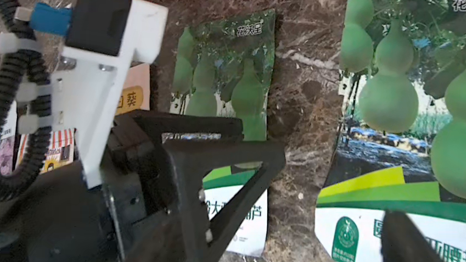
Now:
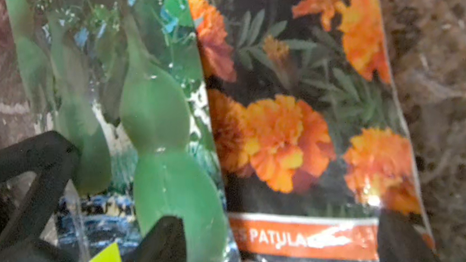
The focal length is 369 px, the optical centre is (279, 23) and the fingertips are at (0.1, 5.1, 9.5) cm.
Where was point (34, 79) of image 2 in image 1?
[357, 52]
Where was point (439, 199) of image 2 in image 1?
out of view
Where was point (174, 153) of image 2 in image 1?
out of view
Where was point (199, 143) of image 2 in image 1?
out of view
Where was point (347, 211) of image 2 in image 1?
out of view
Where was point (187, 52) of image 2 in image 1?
out of view
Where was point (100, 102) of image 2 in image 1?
[424, 82]
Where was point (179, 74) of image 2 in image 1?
out of view
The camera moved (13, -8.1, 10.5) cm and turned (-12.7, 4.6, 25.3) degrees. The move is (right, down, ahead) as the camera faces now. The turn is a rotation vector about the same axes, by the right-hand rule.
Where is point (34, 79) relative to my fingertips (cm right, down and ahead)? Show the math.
Match in image 1: (357, 52)
Lens distortion: small
With the camera's turn undone = (357, 52) rotated by (12.7, -4.6, -25.3) degrees = (315, -57)
Parallax in x = 315 − 34 = 281 px
Pixels from centre = 315 − 279 = 36 px
Depth = (focal length × move right − pixels from centre × move ahead) ÷ parallax = (369 × 13 − 36 × 10.5) ÷ 281 = (4797 − 378) ÷ 281 = 4419 ÷ 281 = 15.7 cm
Right of the camera ≈ -10.5 cm
Down from the camera ≈ 2.2 cm
From the fingertips = (right, down, depth) − fingertips = (-10.5, 2.2, 15.7) − (0.1, 5.1, 9.5) = (-10.6, -2.9, 6.2) cm
Between the fingers? no
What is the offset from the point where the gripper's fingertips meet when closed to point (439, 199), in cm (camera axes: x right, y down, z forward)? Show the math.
Match in image 1: out of view, so can't triangulate
Depth by eye ≈ 9.0 cm
Right of the camera ≈ 3.9 cm
Down from the camera ≈ 4.0 cm
From the fingertips = (right, down, depth) − fingertips = (3.9, 4.0, 9.0) − (0.1, 5.1, 9.5) = (3.8, -1.1, -0.5) cm
Between the fingers? maybe
